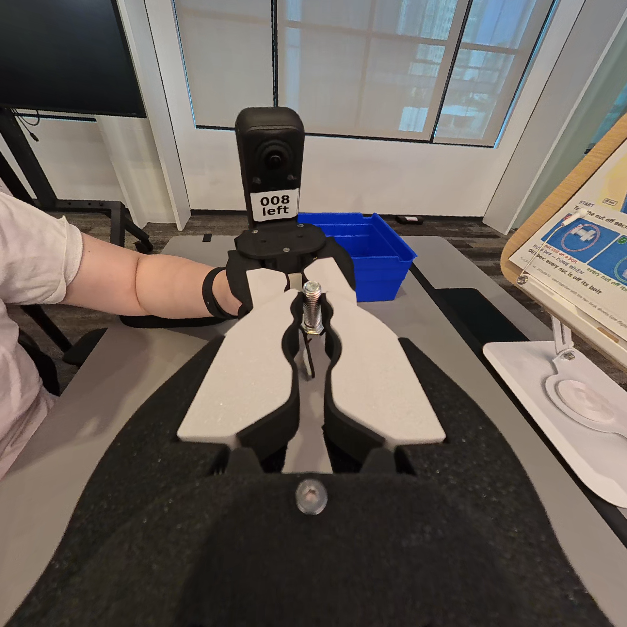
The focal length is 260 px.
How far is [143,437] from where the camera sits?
0.062 m

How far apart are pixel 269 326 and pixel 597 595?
35.4 centimetres

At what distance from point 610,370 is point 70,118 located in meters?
4.014

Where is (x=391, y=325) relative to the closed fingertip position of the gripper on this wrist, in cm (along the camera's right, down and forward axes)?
(13.7, 3.1, 31.7)

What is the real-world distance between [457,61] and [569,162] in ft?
4.744

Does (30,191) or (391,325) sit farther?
(30,191)

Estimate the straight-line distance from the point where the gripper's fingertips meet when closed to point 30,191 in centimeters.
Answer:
341.2

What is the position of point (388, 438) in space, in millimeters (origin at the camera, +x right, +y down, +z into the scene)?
(18, 30, 63)

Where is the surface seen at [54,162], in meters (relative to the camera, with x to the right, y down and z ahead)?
(-2.250, -1.310, 2.281)

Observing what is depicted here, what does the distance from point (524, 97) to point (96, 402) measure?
3.773 metres

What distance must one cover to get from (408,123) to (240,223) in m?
1.906

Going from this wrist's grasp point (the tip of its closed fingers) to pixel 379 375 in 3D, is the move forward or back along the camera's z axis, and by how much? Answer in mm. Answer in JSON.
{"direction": "back", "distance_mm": 64}

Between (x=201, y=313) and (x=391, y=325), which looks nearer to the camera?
(x=201, y=313)

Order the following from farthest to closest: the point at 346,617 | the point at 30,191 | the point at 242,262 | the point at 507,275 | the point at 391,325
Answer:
the point at 30,191 > the point at 391,325 > the point at 507,275 > the point at 242,262 > the point at 346,617

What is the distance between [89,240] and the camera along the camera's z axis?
35.3 cm

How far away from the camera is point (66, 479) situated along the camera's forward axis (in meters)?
0.256

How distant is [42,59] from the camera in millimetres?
1058

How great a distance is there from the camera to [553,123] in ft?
7.759

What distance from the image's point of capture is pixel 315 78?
2.257 meters

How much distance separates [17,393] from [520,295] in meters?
2.473

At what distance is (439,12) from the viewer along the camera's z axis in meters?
2.102

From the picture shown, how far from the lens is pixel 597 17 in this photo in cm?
201.7

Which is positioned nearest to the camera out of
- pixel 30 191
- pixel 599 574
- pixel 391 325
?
pixel 599 574

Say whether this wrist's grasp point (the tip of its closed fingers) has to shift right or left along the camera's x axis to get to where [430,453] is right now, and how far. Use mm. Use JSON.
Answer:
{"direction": "right", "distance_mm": 27}

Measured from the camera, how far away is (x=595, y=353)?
1.488 meters

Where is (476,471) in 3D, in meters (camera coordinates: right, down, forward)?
(0.035, 0.034, 0.056)

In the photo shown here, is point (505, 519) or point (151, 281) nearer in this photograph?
point (505, 519)
